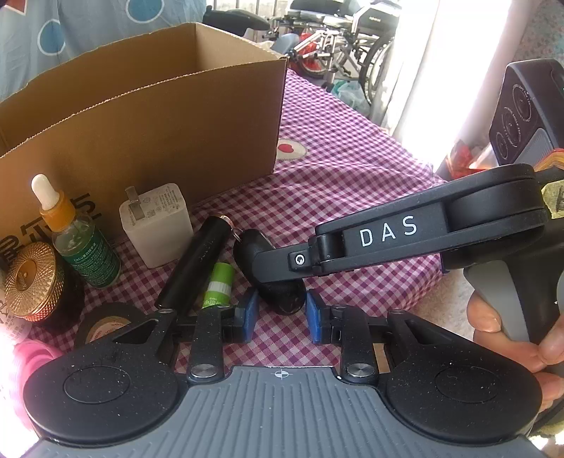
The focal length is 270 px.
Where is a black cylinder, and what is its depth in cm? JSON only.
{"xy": [190, 274], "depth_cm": 15.0}
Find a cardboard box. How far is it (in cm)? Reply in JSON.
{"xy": [183, 105], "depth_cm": 13.5}
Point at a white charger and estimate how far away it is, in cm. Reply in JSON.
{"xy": [155, 220], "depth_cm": 14.1}
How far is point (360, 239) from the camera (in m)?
0.080
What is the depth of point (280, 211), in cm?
21.1
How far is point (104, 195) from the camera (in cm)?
14.6
